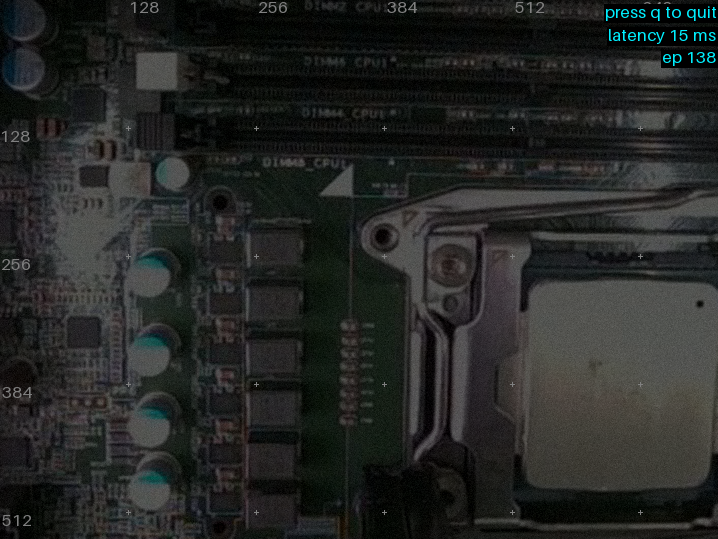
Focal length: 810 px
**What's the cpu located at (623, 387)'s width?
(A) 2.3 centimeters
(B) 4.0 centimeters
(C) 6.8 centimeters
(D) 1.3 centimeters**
(B)

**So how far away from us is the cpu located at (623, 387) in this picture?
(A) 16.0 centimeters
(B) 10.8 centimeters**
(A)

